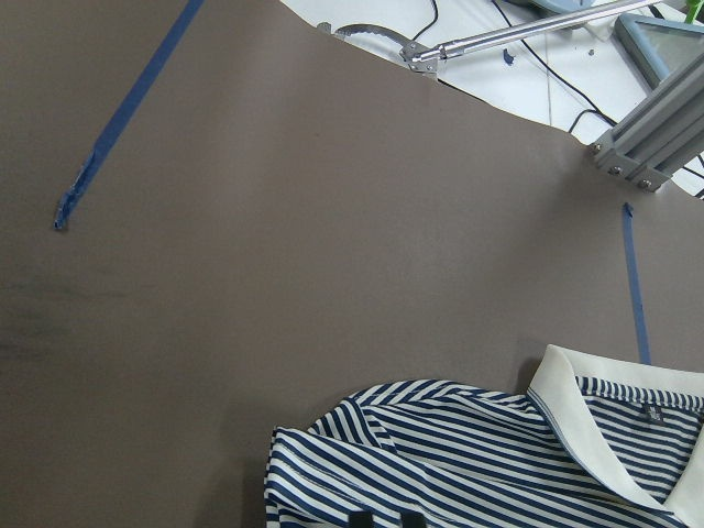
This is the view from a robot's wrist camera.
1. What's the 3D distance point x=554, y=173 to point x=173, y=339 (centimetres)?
34.6
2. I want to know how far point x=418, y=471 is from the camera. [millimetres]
269
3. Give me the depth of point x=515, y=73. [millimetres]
700
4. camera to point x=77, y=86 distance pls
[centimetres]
32.6
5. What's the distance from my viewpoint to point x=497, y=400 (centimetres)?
31.4
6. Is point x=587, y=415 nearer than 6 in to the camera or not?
no
